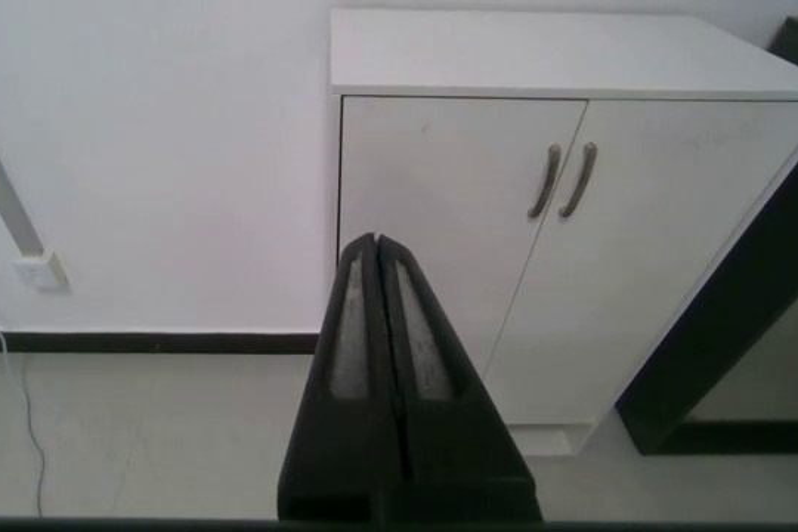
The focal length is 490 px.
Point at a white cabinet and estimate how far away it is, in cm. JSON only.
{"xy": [457, 237], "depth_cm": 57.2}
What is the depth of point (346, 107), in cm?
45.2
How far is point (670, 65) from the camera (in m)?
0.505
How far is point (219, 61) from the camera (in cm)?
69.6
